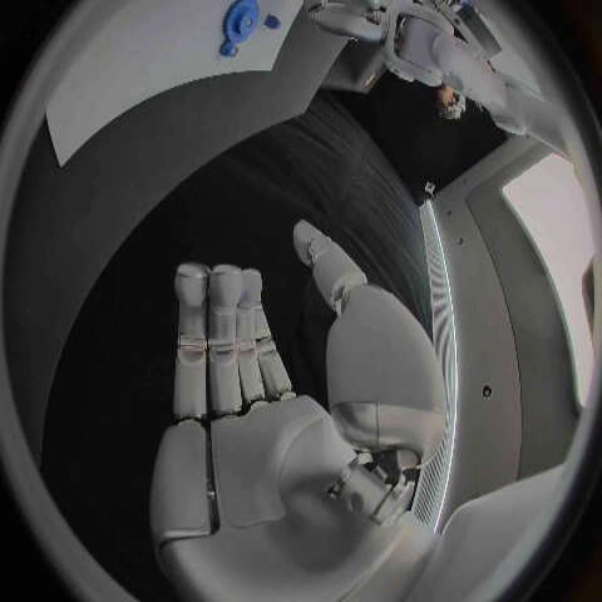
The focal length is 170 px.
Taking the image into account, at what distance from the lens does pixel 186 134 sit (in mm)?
193

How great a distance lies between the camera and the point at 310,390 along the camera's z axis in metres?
0.564

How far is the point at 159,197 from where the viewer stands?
22.7cm

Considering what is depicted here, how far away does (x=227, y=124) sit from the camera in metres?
0.272

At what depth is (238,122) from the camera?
0.978 ft
